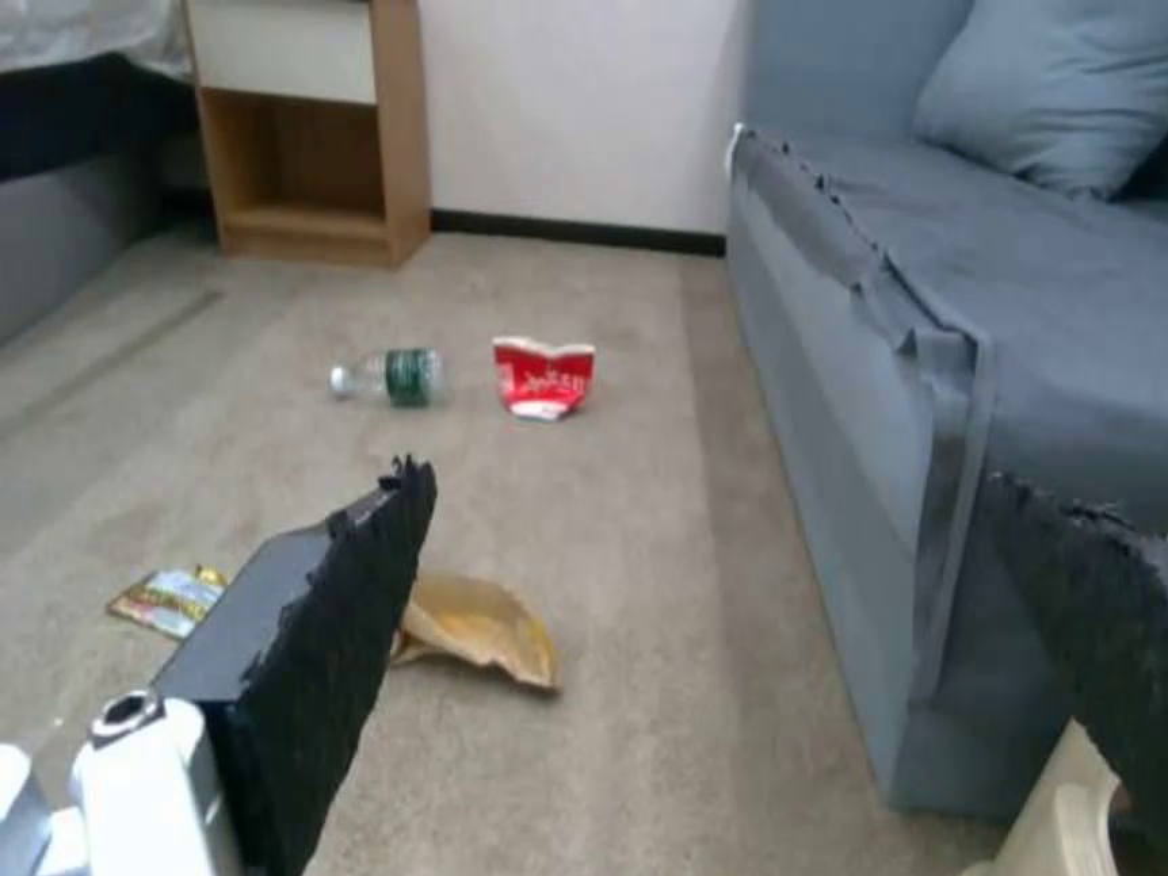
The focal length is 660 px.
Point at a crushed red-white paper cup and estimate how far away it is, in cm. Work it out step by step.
Location: (544, 381)
Edges: (498, 375), (589, 385)
Size in the image = sqrt((589 - 498)^2 + (385 - 375)^2) = 92 px
Real size ≈ 14.9 cm
Distance = focal length * real size / size in the image = 660 * 14.9 / 92 = 106.9 cm
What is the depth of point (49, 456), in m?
0.856
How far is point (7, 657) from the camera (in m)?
0.611
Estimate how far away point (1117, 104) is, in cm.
97.1
